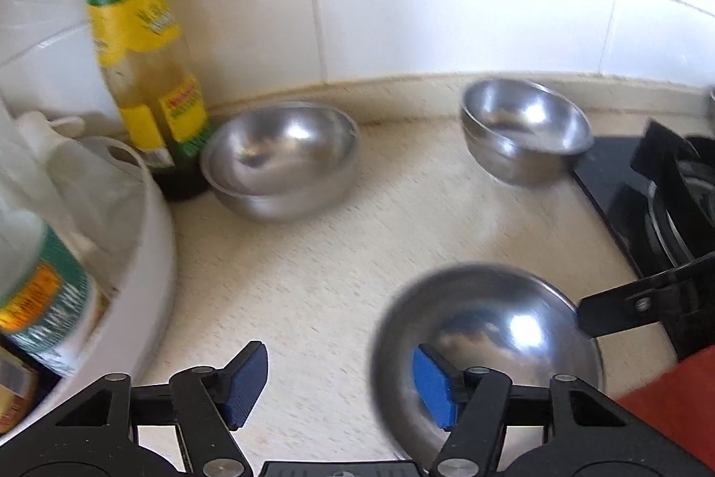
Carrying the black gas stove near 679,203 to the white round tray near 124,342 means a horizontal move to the left in the frame.
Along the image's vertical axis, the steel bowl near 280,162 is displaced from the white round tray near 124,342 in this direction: up.
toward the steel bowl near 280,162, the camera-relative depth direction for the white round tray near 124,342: farther
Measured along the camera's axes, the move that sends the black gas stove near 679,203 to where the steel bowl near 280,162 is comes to 31.7 cm to the left, 3.4 cm up and 8.3 cm forward.
